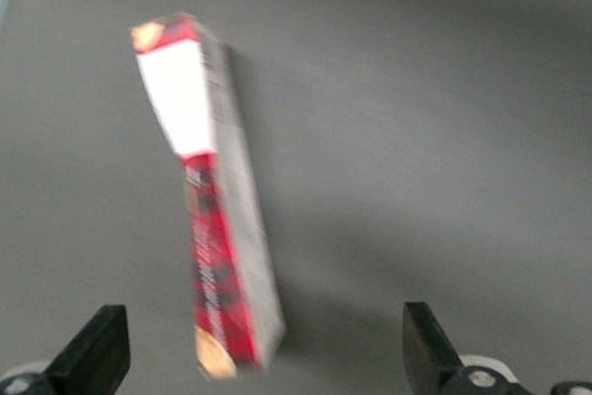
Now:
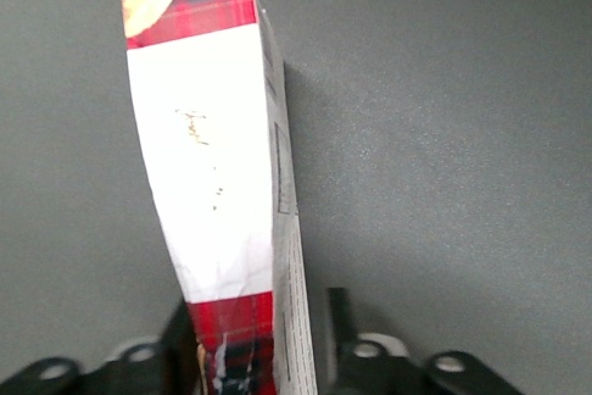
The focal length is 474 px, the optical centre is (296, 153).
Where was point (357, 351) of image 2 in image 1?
on the gripper
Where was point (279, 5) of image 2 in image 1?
[221, 11]
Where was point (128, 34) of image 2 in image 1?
[143, 53]
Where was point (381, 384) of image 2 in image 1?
on the gripper
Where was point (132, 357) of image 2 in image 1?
on the gripper
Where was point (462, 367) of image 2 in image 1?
on the gripper
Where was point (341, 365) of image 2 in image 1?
on the gripper
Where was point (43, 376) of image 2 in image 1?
on the gripper
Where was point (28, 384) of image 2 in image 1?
on the gripper
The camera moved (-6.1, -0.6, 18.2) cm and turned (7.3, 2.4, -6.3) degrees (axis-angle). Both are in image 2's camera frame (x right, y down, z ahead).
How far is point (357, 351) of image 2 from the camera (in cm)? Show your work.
In image 1: it moves with the camera, so can't triangulate
Estimated depth ≈ 11.4 cm
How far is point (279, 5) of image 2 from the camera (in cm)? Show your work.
In image 1: (221, 11)
Lens distortion: small
Without the rotation = (221, 11) rotated by (-7.3, -2.4, 6.3) degrees = (216, 66)
Parallax in x = 216 − 279 = -63 px
Pixels from centre = 216 − 296 = -80 px
Depth = (focal length × move right − pixels from centre × move ahead) / parallax = (474 × (-6.1) − (-80) × 18.2) / (-63) = (-2891.4 − (-1456)) / (-63) = -1435.4 / (-63) = 22.8 cm
